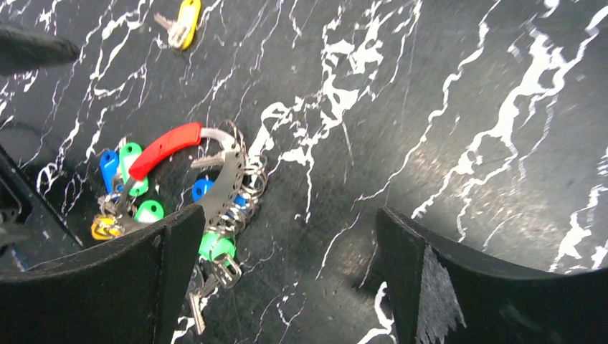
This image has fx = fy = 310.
Operator: aim check on the yellow tag at pixel <193, 13>, tolerance 4 cm
A: Yes
B: No
Robot: B
Operator: What is the forward (approach-axis) distance from the jaw tips to the green-tagged key at pixel <150, 211>?
A: 9.0 cm
B: 6.3 cm
C: 12.9 cm
Robot: B
Operator: Give me the depth of the yellow tag at pixel <193, 13>.
A: 8.0 cm
B: 49.0 cm
C: 14.7 cm
D: 26.8 cm
Robot: D
Operator: Is the green-tagged key at pixel <150, 211> positioned to the left or right of the gripper in this frame?
A: left
B: right
Robot: A
